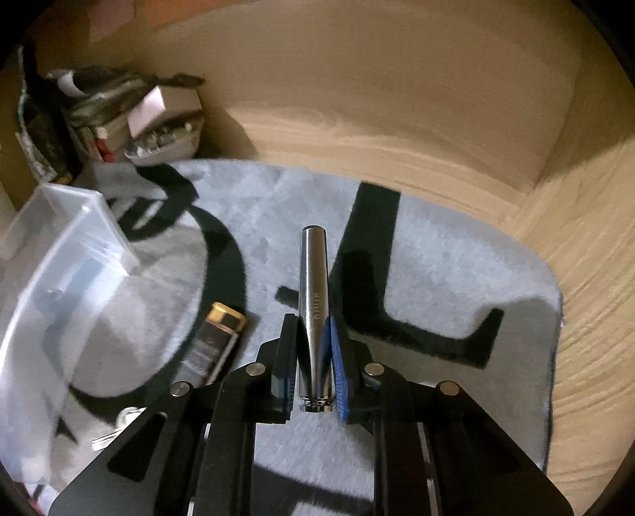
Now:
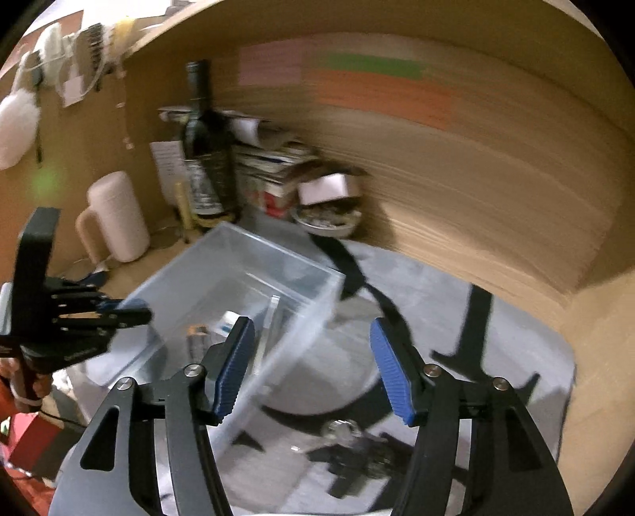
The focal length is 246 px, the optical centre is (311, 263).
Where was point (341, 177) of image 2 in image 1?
[160, 89]
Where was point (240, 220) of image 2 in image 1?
[78, 177]
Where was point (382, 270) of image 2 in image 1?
[220, 186]
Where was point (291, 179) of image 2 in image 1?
[118, 115]
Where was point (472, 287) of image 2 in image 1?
[365, 186]
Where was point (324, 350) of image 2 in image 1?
[122, 305]
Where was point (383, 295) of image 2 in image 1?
[210, 215]
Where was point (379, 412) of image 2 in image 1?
hidden
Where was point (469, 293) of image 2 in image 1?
[358, 195]
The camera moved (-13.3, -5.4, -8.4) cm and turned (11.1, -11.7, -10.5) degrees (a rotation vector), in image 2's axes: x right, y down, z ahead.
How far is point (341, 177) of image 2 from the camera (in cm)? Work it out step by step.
Same point in image 1: (160, 89)
Lens distortion: too large to triangulate
Estimated depth: about 32.8 cm
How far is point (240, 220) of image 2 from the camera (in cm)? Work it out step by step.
Same point in image 1: (78, 177)
Lens distortion: too large to triangulate
Estimated depth: about 36.9 cm
